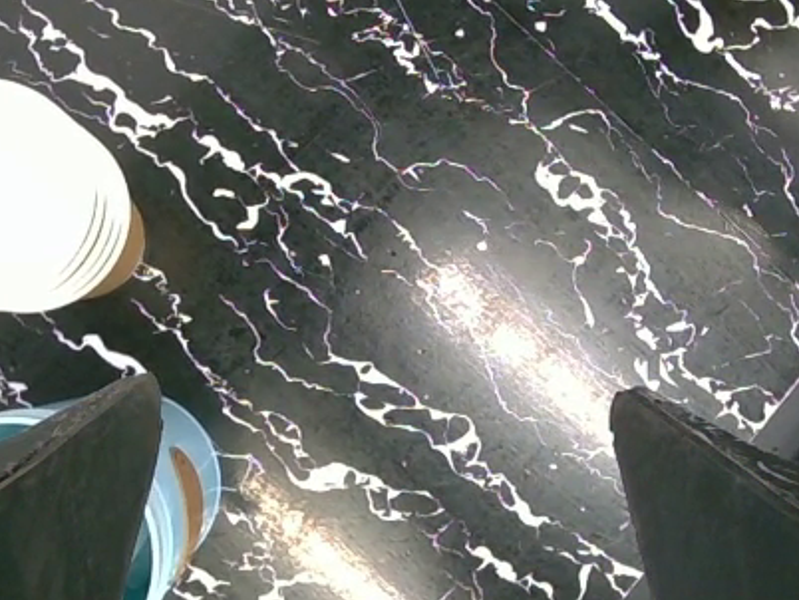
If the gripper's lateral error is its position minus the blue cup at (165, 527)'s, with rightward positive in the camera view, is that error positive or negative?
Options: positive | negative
positive
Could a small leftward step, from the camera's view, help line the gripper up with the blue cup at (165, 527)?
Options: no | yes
yes
